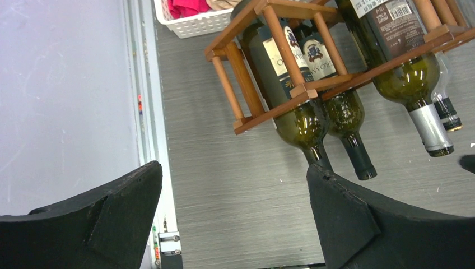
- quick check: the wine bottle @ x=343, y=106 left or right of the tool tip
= right
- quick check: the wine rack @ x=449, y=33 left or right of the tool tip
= right
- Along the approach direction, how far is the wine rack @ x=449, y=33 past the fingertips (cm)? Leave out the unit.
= 15
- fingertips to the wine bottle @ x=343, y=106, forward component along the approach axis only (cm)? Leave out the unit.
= 19
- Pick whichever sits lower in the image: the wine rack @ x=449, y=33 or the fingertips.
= the fingertips
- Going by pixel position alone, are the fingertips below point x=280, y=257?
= no
